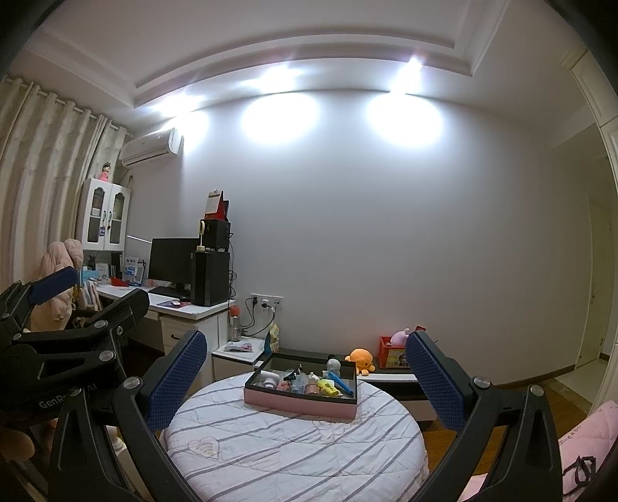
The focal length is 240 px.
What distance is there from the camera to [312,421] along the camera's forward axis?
1.510 ft

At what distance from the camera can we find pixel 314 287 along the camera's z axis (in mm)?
1666

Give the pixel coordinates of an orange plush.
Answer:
(361, 359)

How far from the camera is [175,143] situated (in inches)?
72.86

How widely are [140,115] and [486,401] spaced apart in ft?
9.957

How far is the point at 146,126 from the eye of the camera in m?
2.010

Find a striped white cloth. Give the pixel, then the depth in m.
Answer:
(278,452), 0.345 m

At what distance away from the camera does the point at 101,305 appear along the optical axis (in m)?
1.375

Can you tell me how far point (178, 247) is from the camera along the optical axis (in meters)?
1.683

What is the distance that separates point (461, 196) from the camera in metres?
1.479

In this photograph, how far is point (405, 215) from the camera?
156.1 cm

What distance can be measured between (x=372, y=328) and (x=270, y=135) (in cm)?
169.4

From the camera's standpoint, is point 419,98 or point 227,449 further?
point 419,98

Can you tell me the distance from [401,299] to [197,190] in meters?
1.858

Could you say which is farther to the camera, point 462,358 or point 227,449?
point 462,358

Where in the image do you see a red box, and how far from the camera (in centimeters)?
[392, 353], 136.5 centimeters

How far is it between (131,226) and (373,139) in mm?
2455

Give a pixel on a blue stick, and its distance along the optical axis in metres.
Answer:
[341, 383], 0.602 metres

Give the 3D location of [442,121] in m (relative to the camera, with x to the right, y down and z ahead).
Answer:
(1.166, -1.211, 1.486)

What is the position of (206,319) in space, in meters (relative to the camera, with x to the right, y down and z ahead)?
(-0.604, 0.334, 1.352)

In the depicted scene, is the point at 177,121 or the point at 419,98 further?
the point at 177,121
